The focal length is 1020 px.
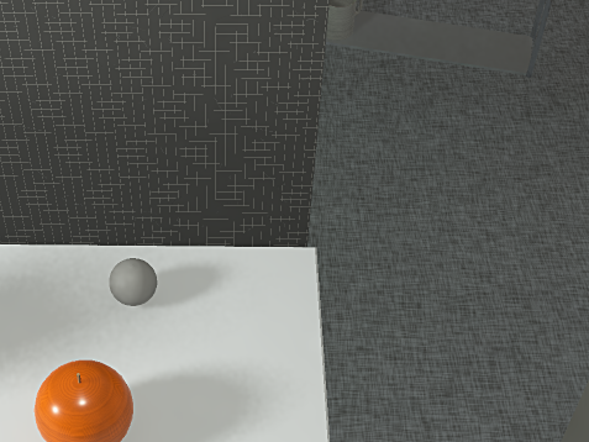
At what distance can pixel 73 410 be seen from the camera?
755 millimetres

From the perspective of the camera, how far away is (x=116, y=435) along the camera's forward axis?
0.774 m

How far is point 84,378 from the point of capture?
2.526ft

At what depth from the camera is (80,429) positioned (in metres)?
0.755

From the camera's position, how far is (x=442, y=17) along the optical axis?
2.741 m

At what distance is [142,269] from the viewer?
2.924 feet

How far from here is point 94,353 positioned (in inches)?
34.42

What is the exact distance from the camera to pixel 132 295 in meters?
0.888

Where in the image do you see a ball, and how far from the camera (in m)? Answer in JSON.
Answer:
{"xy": [132, 282], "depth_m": 0.884}
